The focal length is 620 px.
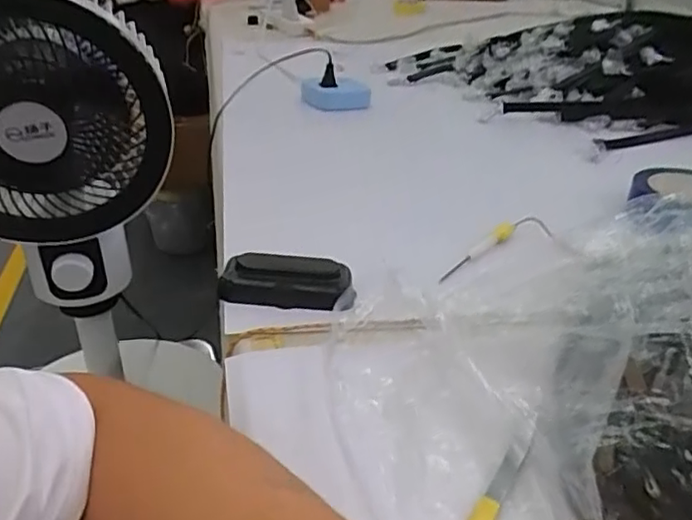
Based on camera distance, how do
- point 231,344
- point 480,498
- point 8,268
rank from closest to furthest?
point 480,498
point 231,344
point 8,268

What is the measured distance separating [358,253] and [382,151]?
7.75 inches

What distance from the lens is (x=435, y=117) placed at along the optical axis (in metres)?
1.057

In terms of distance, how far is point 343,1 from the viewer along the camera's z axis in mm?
1763

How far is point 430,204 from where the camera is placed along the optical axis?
1095 mm

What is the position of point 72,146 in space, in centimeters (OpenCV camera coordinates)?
(-24.2, -10.0, 55.2)

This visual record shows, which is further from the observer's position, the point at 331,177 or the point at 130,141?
the point at 331,177

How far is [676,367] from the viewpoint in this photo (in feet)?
1.100

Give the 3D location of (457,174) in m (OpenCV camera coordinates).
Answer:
(0.190, -0.145, 1.060)

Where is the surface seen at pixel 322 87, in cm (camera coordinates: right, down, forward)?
(-3.7, -27.1, 98.2)

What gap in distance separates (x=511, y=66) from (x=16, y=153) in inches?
33.07

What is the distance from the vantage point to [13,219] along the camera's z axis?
1.812 feet

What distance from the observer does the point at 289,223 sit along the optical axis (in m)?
1.146

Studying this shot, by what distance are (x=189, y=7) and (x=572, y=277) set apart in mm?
1863

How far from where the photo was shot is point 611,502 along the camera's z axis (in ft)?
1.051

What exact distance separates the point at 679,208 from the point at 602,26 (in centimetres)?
78.5

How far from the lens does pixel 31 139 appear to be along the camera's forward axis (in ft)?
1.695

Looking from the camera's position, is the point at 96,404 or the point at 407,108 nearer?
the point at 96,404

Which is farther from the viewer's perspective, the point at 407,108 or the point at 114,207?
the point at 407,108

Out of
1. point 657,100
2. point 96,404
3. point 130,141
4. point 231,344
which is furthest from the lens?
point 657,100

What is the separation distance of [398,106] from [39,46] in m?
0.668

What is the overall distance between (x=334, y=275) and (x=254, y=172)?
65.5 cm

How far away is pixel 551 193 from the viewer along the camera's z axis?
102.8 cm
